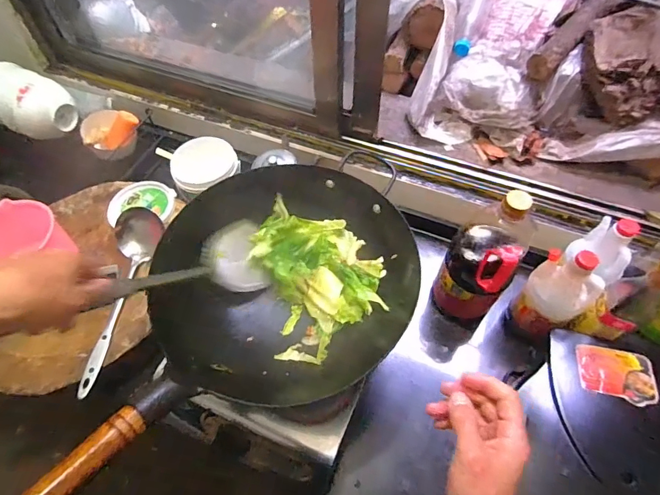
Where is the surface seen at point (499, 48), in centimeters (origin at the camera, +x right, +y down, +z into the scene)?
(34.6, -40.6, 84.9)

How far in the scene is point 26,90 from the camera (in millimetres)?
867

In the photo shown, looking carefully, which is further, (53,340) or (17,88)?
(17,88)

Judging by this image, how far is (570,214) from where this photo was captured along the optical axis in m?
0.734

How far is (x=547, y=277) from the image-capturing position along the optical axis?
0.630 metres

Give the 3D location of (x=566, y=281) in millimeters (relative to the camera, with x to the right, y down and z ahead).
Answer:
(346, 50, 608)

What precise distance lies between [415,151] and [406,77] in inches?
7.57

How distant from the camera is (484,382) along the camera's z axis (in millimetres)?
387

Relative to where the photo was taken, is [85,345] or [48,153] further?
[48,153]

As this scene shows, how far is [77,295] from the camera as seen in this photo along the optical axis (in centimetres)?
33.0

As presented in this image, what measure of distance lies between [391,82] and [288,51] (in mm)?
303

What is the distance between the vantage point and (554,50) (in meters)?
0.787

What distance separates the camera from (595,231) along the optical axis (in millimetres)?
653

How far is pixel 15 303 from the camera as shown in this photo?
0.937ft

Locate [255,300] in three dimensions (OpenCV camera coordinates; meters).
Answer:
(-0.111, 0.079, 0.620)

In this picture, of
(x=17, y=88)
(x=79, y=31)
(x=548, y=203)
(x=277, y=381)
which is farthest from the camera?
(x=79, y=31)

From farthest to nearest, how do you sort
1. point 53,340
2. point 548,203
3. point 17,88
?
point 17,88 > point 548,203 > point 53,340

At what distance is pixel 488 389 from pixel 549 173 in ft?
1.918

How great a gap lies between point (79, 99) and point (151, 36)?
0.245 m

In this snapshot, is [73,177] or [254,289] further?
[73,177]

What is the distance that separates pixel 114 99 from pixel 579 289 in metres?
1.006

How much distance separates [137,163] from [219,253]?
17.10 inches

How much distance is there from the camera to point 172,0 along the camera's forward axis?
152.9 cm
